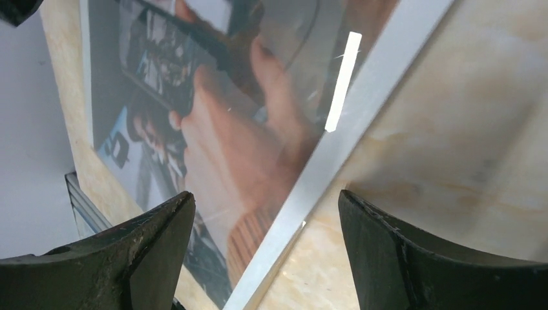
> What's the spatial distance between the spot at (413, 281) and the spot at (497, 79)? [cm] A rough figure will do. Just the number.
8
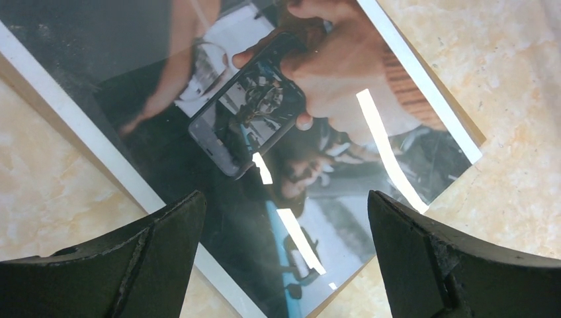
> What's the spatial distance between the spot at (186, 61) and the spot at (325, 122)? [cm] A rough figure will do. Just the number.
14
